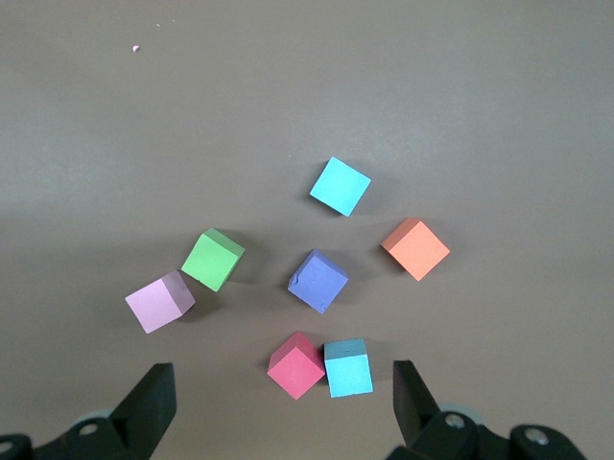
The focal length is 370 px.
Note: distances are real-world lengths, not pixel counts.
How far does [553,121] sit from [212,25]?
0.507 metres

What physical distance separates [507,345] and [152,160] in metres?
0.614

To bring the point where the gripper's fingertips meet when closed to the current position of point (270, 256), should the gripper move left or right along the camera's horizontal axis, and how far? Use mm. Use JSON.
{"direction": "left", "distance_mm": 49}

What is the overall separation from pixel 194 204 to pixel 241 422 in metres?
0.361

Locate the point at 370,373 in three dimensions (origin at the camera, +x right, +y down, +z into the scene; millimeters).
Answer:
(98, 226, 589)

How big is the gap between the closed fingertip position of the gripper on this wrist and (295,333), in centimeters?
42.0

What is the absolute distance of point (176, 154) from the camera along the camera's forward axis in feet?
1.793

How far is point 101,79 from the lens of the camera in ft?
1.751

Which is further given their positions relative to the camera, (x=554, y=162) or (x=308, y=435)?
(x=308, y=435)

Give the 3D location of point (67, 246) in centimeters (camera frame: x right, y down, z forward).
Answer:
(-37.2, 2.4, 56.7)

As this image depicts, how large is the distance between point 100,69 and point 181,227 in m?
0.255

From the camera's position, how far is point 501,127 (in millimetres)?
534

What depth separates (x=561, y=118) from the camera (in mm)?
531

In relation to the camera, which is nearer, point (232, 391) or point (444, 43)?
point (444, 43)

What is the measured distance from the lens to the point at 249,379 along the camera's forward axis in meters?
0.594

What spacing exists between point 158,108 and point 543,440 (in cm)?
57.4

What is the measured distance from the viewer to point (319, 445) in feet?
1.992

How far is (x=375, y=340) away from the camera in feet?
1.907

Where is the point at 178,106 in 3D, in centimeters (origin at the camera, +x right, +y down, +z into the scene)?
(-18.9, -18.2, 53.7)

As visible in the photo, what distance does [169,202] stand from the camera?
1.826 feet

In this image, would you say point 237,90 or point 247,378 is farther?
point 247,378

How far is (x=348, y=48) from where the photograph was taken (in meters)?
0.523

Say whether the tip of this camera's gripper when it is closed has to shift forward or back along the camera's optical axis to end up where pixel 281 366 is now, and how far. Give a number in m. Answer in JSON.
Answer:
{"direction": "forward", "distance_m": 0.362}

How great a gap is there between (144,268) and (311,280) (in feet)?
0.868

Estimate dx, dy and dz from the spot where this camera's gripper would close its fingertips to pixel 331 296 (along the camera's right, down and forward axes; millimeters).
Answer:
(41, 30, 348)
